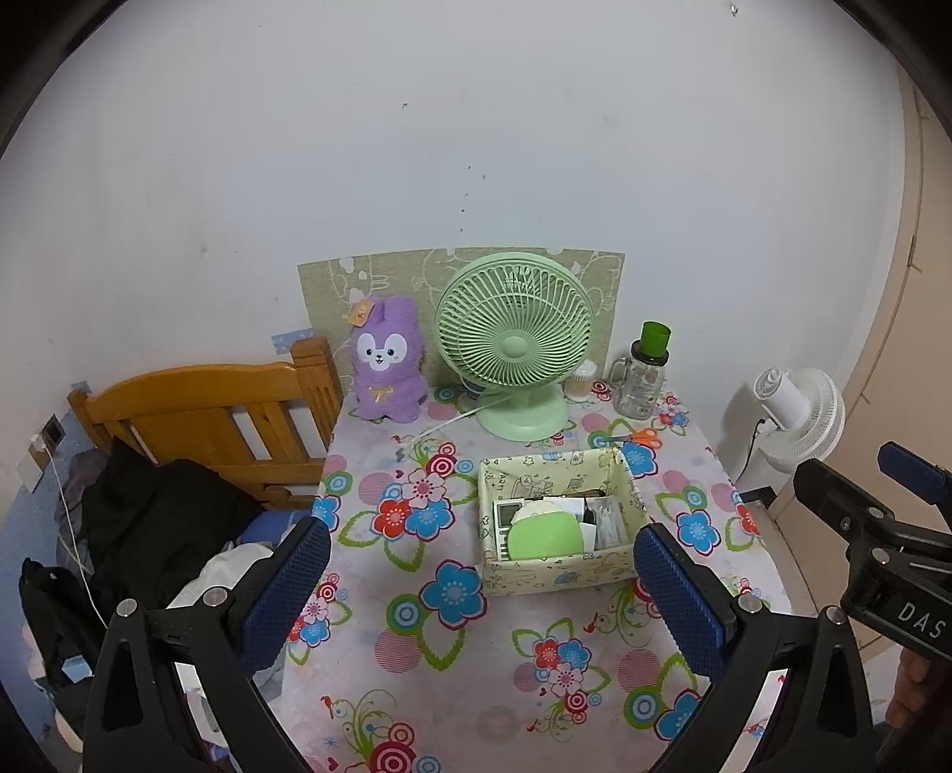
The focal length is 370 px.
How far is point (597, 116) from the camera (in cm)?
42.9
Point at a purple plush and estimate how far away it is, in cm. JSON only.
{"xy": [388, 345], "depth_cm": 60.8}
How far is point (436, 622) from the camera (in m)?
0.398
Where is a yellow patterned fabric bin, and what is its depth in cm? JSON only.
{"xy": [600, 468], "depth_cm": 49.2}
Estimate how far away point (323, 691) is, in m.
0.314
